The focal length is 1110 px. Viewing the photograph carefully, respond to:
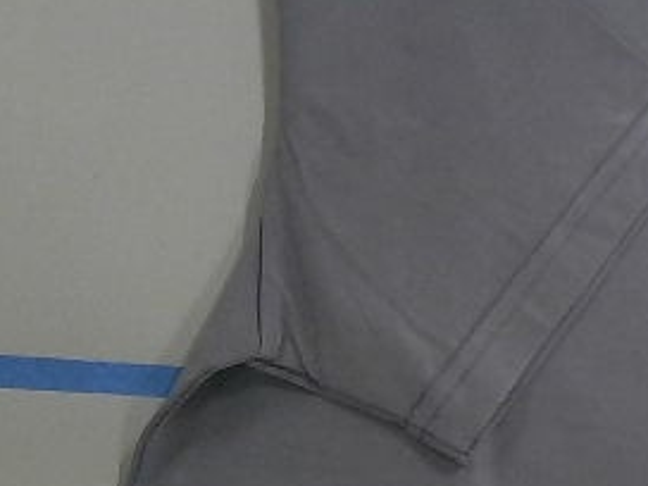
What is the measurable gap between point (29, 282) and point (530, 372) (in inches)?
6.31

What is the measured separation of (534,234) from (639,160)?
0.053m

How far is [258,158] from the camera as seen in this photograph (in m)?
0.382

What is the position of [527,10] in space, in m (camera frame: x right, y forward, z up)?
(0.076, 0.415, 0.087)

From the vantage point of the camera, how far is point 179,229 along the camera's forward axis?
0.369m

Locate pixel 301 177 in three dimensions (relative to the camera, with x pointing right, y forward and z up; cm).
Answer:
(-0.7, 38.0, 2.2)

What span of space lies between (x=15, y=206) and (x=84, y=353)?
0.052 m

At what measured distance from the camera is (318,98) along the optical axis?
1.284 feet

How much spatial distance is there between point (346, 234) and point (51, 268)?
0.093 meters

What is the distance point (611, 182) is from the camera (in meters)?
0.393

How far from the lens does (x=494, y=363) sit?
1.190ft

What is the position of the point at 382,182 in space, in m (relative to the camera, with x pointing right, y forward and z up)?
(0.020, 0.382, 0.021)

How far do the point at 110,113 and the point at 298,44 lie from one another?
68mm

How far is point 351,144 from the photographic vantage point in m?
0.386

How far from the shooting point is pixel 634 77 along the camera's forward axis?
1.347 feet

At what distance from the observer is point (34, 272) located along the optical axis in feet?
1.176

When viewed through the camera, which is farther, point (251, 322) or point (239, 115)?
point (239, 115)

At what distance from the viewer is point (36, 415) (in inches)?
13.51

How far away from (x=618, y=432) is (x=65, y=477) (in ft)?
0.575
